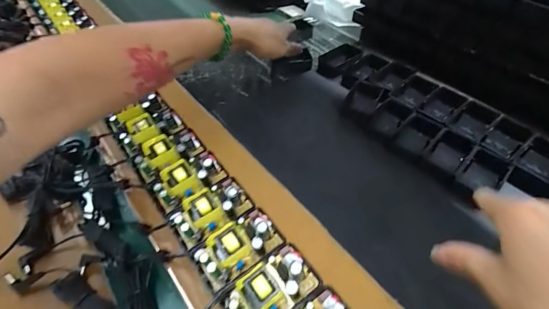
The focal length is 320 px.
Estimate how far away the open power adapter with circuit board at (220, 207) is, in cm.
27.5
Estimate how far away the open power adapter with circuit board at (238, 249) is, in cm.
25.4
